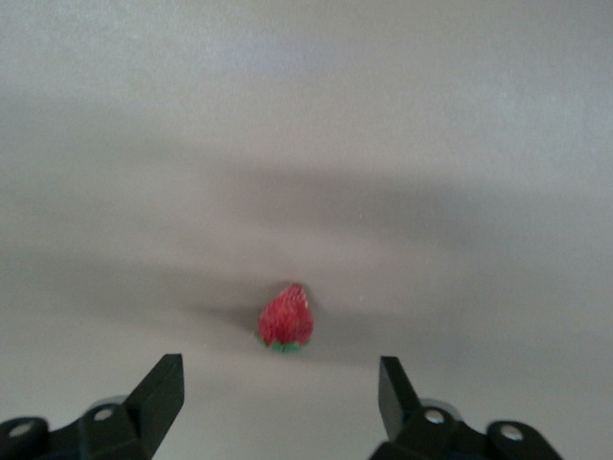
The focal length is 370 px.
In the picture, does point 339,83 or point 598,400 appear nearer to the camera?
point 339,83

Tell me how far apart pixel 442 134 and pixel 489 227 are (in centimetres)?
6.3

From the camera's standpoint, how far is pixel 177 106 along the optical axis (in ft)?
0.617

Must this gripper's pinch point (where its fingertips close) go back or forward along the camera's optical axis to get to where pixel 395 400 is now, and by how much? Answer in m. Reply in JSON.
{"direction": "back", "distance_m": 0.043}

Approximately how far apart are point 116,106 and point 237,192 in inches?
2.90

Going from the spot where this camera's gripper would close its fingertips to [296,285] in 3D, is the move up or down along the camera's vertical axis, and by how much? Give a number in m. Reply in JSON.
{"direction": "up", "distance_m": 0.029}

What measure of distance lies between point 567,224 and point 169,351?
0.253 m

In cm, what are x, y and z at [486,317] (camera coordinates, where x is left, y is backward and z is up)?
(-11.2, -23.4, -5.5)

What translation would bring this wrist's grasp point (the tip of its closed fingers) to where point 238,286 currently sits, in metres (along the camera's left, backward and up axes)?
(0.031, -0.055, 0.028)

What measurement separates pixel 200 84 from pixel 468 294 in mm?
195

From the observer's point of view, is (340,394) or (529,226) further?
(340,394)

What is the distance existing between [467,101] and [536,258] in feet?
0.345

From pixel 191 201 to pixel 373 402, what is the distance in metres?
0.176

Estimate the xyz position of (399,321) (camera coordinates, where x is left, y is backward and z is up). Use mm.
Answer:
(-57, -231, -56)

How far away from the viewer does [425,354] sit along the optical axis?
0.785ft

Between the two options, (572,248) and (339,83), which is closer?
(339,83)

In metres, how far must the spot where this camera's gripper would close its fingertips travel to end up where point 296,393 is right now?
0.093

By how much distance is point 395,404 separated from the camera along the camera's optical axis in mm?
121

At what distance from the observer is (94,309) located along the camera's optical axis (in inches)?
8.63

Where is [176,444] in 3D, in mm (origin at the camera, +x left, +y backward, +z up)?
(91, -251, -146)

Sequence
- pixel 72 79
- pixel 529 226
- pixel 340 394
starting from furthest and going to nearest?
pixel 340 394, pixel 529 226, pixel 72 79

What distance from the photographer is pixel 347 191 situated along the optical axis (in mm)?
205

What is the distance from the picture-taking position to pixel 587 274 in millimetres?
228

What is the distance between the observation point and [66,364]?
0.229 m

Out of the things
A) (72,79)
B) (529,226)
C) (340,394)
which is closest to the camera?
(72,79)

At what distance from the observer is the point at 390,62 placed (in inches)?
7.35

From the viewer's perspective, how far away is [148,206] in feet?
0.665
